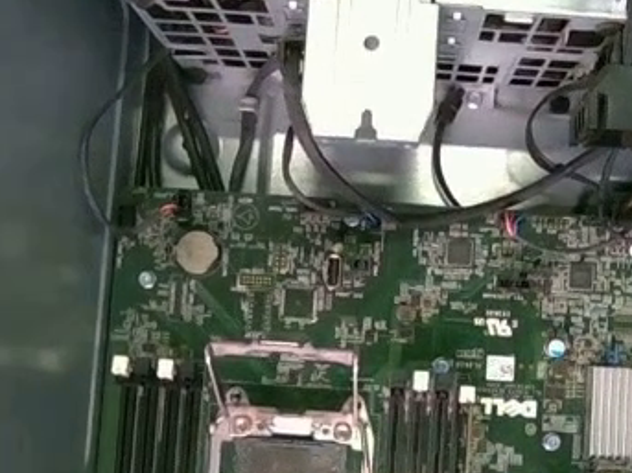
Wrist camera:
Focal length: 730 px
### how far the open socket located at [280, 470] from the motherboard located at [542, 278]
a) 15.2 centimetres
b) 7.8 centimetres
a) 15.2 centimetres

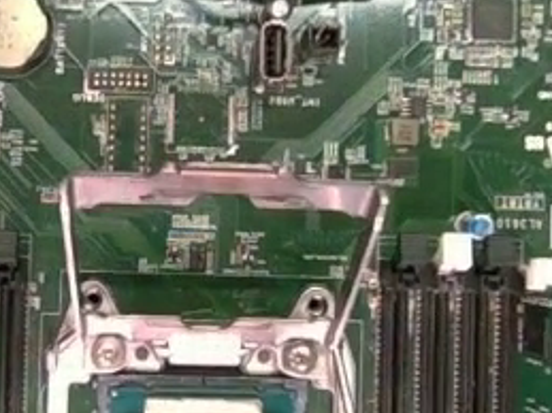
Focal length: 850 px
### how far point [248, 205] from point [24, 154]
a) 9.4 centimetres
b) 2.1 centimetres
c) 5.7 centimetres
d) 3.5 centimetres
c) 5.7 centimetres

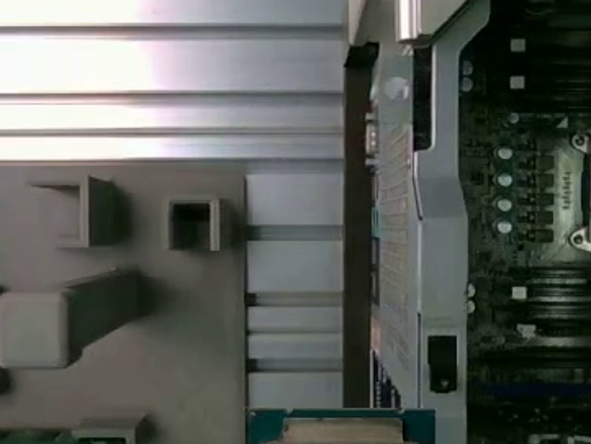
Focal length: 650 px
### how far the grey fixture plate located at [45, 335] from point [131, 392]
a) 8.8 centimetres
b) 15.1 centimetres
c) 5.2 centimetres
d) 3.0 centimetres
b) 15.1 centimetres

